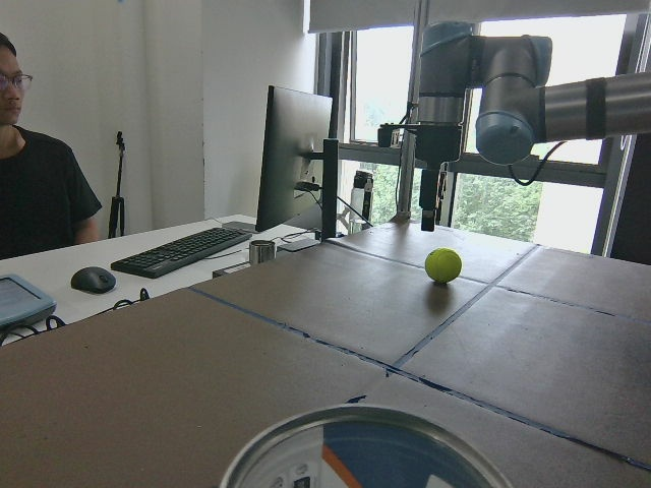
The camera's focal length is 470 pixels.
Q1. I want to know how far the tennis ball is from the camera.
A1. 34.5 in

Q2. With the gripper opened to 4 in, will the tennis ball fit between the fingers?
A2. yes

